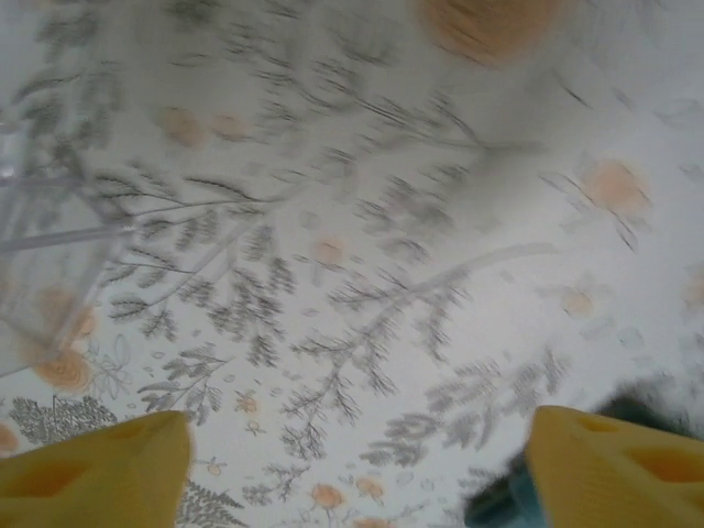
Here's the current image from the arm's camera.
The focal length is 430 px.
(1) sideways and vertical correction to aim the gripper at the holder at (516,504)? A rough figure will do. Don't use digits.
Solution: Right sixty-nine millimetres, down one hundred one millimetres
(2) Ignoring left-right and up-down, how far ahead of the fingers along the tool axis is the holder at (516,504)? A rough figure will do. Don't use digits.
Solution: Fifty-three millimetres
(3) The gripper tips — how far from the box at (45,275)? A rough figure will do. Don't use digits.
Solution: One hundred eighty millimetres
